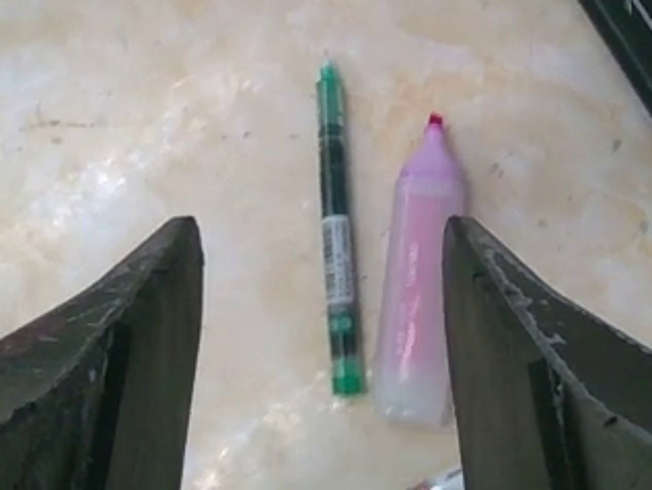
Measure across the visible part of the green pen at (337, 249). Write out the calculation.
Physical span ≈ 11.6 cm
Edge pixels: (324, 65), (348, 393)
Apparent span = √((348 − 324)² + (393 − 65)²) = 329 px
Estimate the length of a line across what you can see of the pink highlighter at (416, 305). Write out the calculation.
Physical span ≈ 10.2 cm
Edge pixels: (408, 420), (432, 115)
Apparent span = √((432 − 408)² + (420 − 115)²) = 306 px
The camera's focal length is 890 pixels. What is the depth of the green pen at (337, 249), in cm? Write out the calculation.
Depth = focal length × physical span / apparent span = 890 × 11.6 / 329 = 31.4 cm
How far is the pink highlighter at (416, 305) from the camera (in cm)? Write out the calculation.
Depth = focal length × physical span / apparent span = 890 × 10.2 / 306 = 29.7 cm
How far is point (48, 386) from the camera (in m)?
0.08
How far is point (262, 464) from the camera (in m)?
0.29
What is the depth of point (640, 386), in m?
0.08
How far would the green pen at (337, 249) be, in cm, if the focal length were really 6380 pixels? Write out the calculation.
Depth = focal length × physical span / apparent span = 6380 × 11.6 / 329 = 224.9 cm
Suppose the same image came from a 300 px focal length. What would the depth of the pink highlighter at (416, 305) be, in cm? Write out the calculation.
Depth = focal length × physical span / apparent span = 300 × 10.2 / 306 = 10.0 cm
